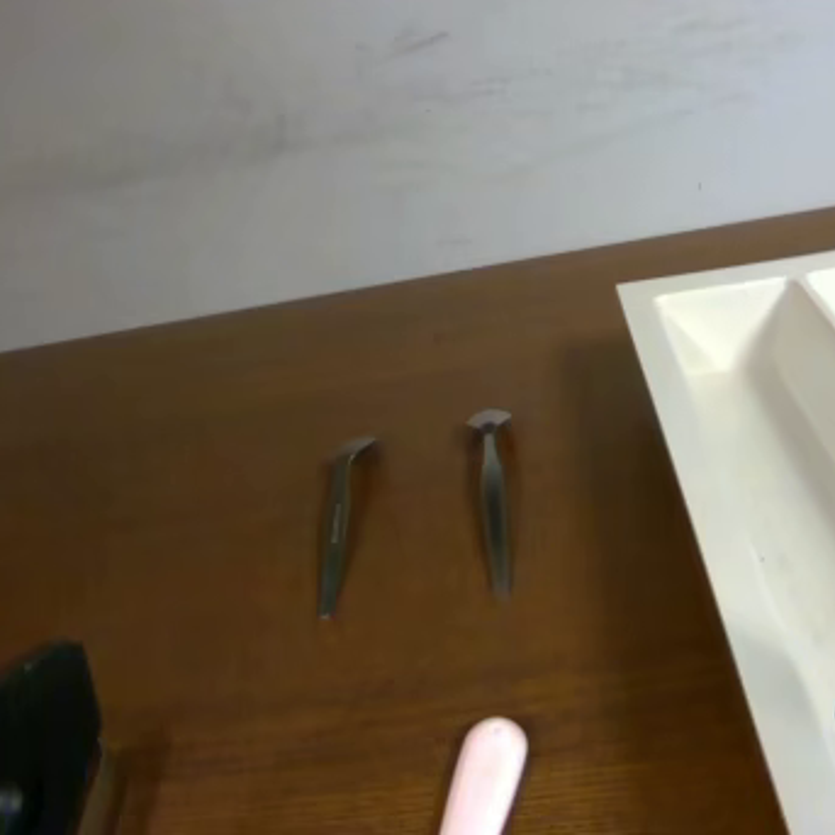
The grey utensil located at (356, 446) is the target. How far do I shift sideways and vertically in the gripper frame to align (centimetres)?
6.5 to the left; 14.1 down
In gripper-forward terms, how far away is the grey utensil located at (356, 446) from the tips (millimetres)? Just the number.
305
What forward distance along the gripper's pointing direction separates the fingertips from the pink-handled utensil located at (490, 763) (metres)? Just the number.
0.107
